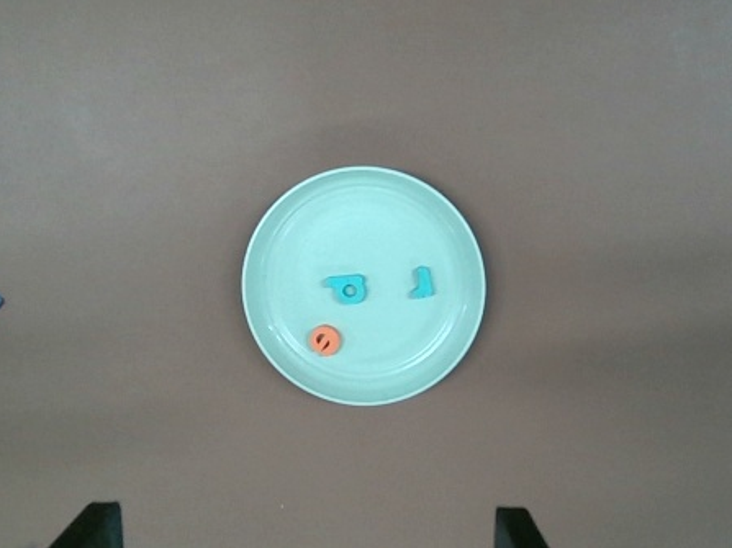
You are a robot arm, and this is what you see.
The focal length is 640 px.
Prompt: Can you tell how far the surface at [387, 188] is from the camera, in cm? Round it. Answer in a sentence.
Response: The surface at [387, 188] has a depth from the camera of 52 centimeters.

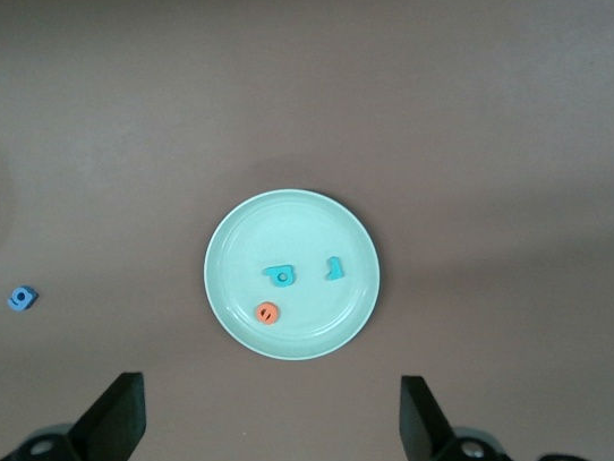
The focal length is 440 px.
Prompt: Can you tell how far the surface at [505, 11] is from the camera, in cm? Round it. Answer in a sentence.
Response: The surface at [505, 11] has a depth from the camera of 46 centimeters.

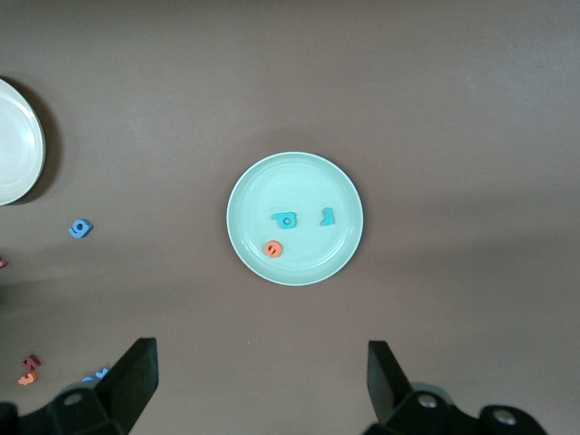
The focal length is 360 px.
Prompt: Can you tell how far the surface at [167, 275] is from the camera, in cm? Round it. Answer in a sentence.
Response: The surface at [167, 275] has a depth from the camera of 58 centimeters.

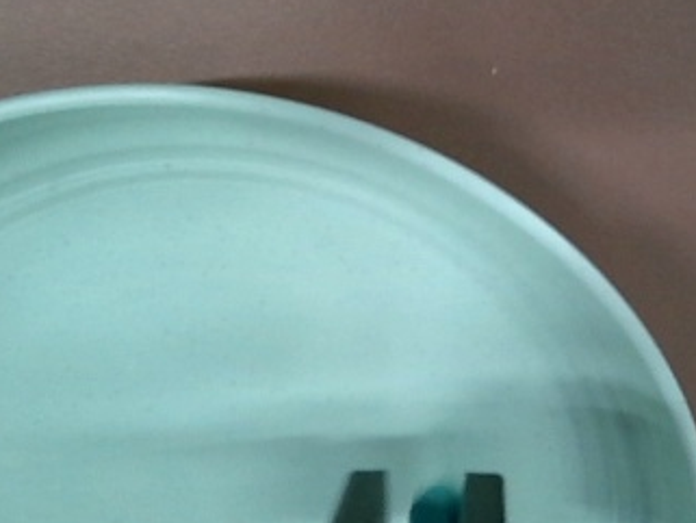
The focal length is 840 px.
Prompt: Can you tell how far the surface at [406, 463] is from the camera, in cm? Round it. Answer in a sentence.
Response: The surface at [406, 463] has a depth from the camera of 18 centimeters.

